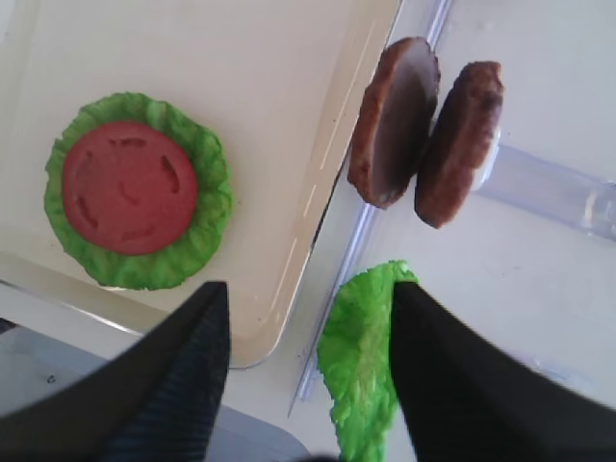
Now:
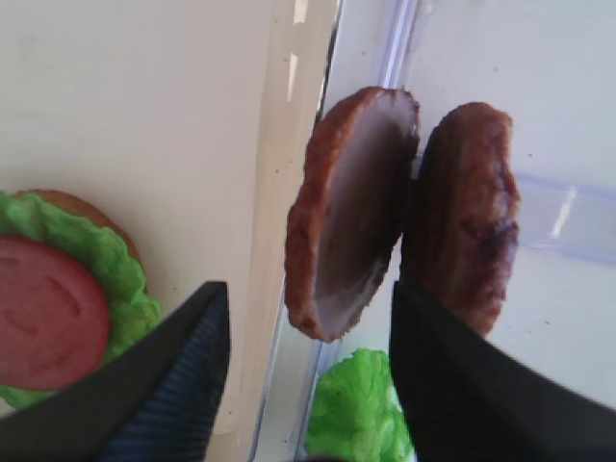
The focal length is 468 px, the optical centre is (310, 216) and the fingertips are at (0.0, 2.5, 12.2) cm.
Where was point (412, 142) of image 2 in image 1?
[433, 101]
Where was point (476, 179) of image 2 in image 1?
[480, 77]
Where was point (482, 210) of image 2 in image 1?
[483, 85]
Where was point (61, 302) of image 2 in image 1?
[166, 180]
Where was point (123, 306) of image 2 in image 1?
[207, 197]
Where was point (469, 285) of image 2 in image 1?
[472, 128]
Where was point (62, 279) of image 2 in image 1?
[173, 161]
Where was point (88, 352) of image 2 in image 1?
[174, 225]
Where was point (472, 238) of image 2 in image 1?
[476, 100]
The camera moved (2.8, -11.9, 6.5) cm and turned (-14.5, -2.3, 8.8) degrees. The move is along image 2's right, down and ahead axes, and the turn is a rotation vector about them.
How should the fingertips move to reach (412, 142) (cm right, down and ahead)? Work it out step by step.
Match in image 1: (433, 101)
Lens distortion: small
Without the rotation = (433, 101) rotated by (14.5, 2.3, -8.8) degrees = (437, -60)
Parallax in y = -60 - 142 = -202 px
Pixels from centre = -60 - 216 = -276 px
Depth = (focal length * move down - pixels from centre * move ahead) / parallax = (468 * (-11.9) - (-276) * 6.5) / (-202) = (-5569.2 - (-1794)) / (-202) = -3775.2 / (-202) = 18.7 cm
Right of the camera = (x - centre x) * depth / focal length = (412 - 310) * 18.7 / 468 = 4.1 cm
Down from the camera = (y - centre y) * depth / focal length = (142 - 216) * 18.7 / 468 = -3.0 cm
From the fingertips = (right, down, depth) - fingertips = (4.1, -3.0, 18.7) - (0.0, 2.5, 12.2) = (4.1, -5.5, 6.5) cm
Between the fingers? no
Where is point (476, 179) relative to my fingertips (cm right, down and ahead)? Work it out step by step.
Match in image 1: (480, 77)
Lens distortion: small
Without the rotation = (480, 77) rotated by (14.5, 2.3, -8.8) degrees = (488, -100)
Parallax in y = -100 - 179 = -279 px
Pixels from centre = -100 - 216 = -316 px
Depth = (focal length * move down - pixels from centre * move ahead) / parallax = (468 * (-11.9) - (-316) * 6.5) / (-279) = (-5569.2 - (-2054)) / (-279) = -3515.2 / (-279) = 12.6 cm
Right of the camera = (x - centre x) * depth / focal length = (476 - 310) * 12.6 / 468 = 4.5 cm
Down from the camera = (y - centre y) * depth / focal length = (179 - 216) * 12.6 / 468 = -1.0 cm
From the fingertips = (right, down, depth) - fingertips = (4.5, -1.0, 12.6) - (0.0, 2.5, 12.2) = (4.5, -3.5, 0.4) cm
Between the fingers? no
